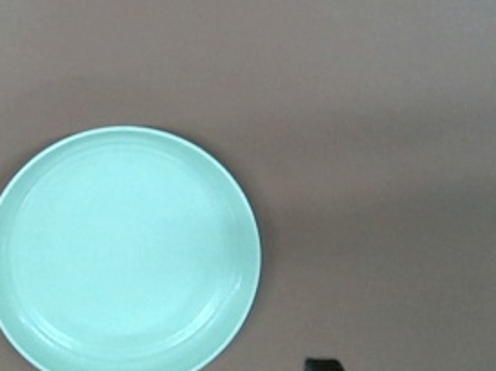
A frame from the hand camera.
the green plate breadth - 20.0 cm
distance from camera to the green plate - 51.8 cm
